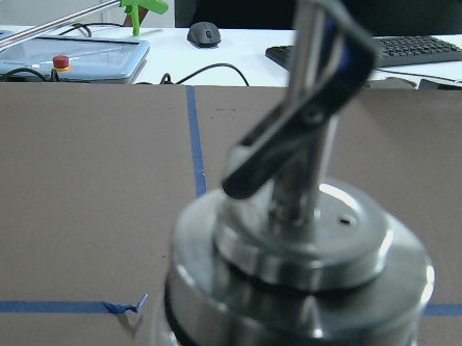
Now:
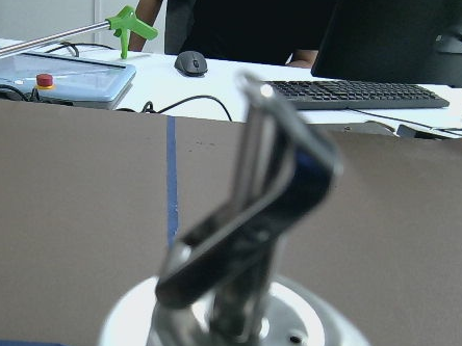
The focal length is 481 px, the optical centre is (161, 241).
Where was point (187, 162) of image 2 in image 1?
[210, 128]
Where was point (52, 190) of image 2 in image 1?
[81, 163]
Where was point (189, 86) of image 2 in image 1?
[204, 57]
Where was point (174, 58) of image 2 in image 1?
[186, 31]
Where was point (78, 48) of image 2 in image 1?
[90, 28]
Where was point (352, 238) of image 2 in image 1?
[379, 190]
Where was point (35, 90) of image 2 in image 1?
[54, 72]
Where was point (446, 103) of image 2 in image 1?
out of view
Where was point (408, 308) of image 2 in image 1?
[439, 252]
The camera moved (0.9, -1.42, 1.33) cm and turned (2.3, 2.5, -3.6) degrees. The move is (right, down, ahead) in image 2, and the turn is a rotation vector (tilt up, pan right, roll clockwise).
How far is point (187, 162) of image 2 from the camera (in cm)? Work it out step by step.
Same point in image 1: (210, 128)
Lens distortion: small
With the camera's turn undone = (210, 128) rotated by (-2.3, -2.5, 3.6) degrees = (195, 151)
Shift in y = 151 − 162 = -11 px
Pixels from centre = 151 − 241 = -90 px
Depth = (focal length × move down − pixels from centre × move ahead) / shift = (481 × (-1.42) − (-90) × 1.33) / (-11) = (-683.02 − (-119.7)) / (-11) = -563.32 / (-11) = 51.2 cm
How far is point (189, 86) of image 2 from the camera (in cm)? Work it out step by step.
Same point in image 1: (204, 57)
Lens distortion: small
With the camera's turn undone = (204, 57) rotated by (-2.3, -2.5, 3.6) degrees = (193, 82)
Shift in x = 193 − 189 = 4 px, too small to triangulate
Estimated depth ≈ 104.6 cm
